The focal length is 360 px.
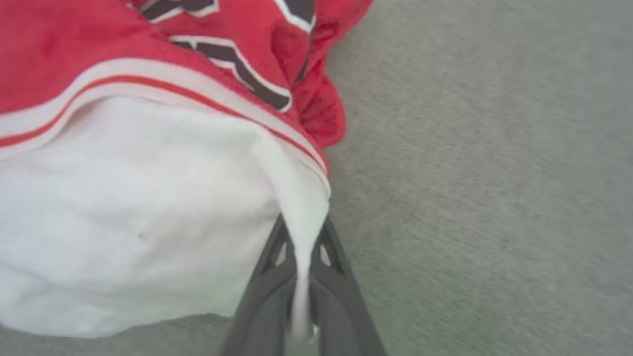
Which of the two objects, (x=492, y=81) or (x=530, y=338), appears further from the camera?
(x=492, y=81)

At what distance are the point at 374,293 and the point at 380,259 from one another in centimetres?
1.5

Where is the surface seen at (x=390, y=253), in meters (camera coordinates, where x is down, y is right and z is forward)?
(0.034, 0.033, 0.166)

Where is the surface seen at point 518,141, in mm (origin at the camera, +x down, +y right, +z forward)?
(-19, 105, 190)

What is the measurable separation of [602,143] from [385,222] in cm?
13.1

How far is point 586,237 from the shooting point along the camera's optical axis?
6.95 inches

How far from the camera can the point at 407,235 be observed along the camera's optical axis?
169 mm

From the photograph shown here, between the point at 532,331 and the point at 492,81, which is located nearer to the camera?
the point at 532,331

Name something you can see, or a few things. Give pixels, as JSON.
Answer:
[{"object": "garment", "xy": [16, 41]}]

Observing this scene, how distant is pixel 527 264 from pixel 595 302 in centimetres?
3.4

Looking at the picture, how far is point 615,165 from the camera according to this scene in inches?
7.58

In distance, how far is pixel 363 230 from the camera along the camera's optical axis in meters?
0.17

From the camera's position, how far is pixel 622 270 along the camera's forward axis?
6.83 inches

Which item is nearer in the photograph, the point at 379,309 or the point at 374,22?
the point at 379,309

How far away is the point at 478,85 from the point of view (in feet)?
0.66

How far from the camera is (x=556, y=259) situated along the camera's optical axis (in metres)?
0.17

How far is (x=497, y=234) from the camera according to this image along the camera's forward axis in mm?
173

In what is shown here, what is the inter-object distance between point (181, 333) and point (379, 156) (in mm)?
121
